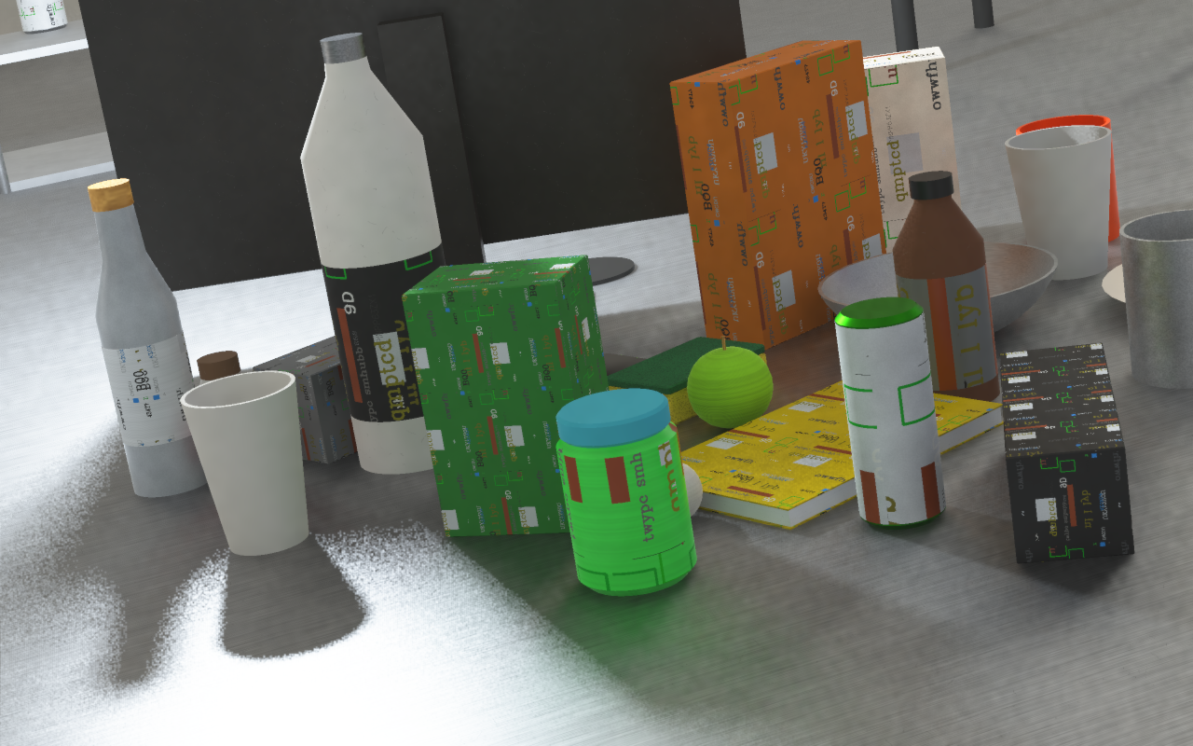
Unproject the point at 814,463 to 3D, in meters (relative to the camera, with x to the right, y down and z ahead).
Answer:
(0.142, 0.059, 1.428)

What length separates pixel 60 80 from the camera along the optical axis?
426.3 centimetres

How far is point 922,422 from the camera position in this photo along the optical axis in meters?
1.314

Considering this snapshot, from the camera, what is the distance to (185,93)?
189.1cm

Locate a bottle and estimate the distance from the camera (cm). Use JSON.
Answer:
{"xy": [372, 249], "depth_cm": 153.8}

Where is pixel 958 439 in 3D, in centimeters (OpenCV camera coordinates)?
(24.1, 4.4, 146.0)

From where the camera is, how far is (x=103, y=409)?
1881 millimetres

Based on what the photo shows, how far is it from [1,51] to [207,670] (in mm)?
1981

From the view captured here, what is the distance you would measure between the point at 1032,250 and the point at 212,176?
0.705m

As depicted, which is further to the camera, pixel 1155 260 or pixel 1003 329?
pixel 1003 329

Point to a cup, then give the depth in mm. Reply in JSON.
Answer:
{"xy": [1064, 194], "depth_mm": 1776}

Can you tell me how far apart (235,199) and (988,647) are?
3.186 feet

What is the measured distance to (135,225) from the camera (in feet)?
5.216

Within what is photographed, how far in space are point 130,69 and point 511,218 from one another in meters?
0.351

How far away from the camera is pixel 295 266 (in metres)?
1.934

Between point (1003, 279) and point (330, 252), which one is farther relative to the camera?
point (1003, 279)

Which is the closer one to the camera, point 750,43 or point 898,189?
point 898,189

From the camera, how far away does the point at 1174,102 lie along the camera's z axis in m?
2.426

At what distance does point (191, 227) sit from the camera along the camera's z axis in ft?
6.312
